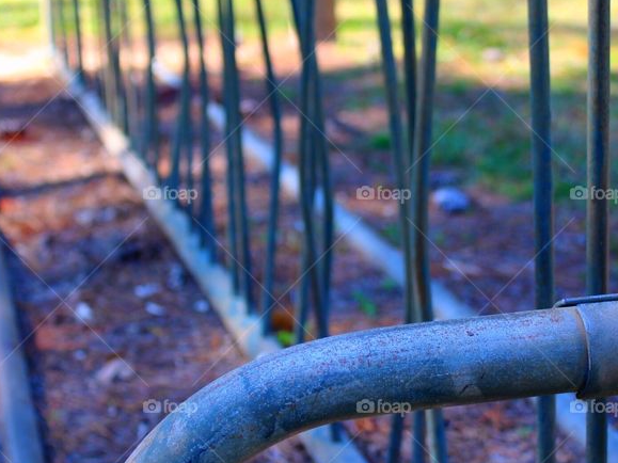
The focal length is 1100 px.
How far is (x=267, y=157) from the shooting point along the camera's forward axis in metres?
4.51

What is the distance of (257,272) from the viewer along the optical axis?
135 inches

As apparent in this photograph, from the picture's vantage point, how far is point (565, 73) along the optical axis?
217 inches

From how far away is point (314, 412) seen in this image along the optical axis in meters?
0.81

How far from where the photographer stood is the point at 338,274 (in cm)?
346

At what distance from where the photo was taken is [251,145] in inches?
184

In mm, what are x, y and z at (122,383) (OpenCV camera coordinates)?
(-489, 399, 2922)

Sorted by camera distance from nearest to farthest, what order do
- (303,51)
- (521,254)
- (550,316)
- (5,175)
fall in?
(550,316) → (303,51) → (521,254) → (5,175)

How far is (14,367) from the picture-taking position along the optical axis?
9.51 ft

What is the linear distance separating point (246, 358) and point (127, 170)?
5.56 feet

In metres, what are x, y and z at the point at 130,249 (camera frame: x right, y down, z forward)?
(-0.61, 0.06, 3.81)

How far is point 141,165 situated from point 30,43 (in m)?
3.73

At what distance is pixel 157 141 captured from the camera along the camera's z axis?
3.99m

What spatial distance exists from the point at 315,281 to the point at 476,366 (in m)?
1.61

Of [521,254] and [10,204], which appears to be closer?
[521,254]

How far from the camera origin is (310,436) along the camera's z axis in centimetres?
247

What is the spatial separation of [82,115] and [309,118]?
142 inches

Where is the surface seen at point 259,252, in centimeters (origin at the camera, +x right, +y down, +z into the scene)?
(-16, 7, 363)

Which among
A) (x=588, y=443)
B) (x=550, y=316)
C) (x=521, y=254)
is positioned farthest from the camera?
(x=521, y=254)

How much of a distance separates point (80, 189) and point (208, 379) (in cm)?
194

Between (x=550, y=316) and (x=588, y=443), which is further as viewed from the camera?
(x=588, y=443)

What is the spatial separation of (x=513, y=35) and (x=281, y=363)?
19.5 ft
